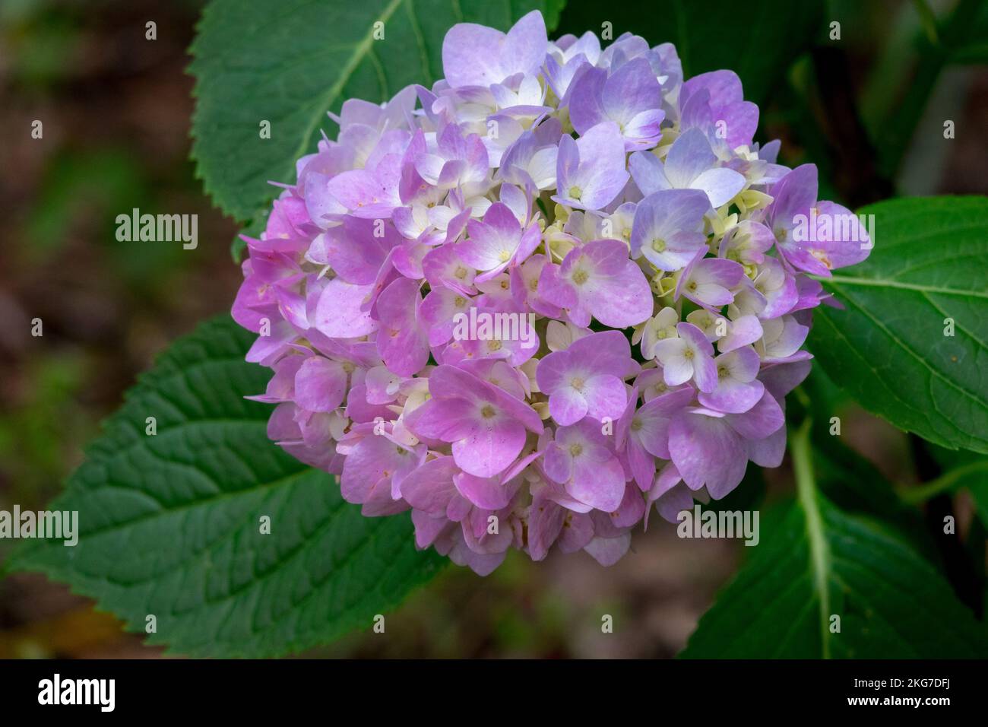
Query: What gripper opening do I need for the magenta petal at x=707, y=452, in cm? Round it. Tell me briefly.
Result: Looks like 2 centimetres.
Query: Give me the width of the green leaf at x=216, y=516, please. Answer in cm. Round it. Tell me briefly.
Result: Something like 10 centimetres.
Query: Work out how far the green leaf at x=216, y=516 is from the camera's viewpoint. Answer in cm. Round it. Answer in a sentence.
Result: Its depth is about 40 centimetres.
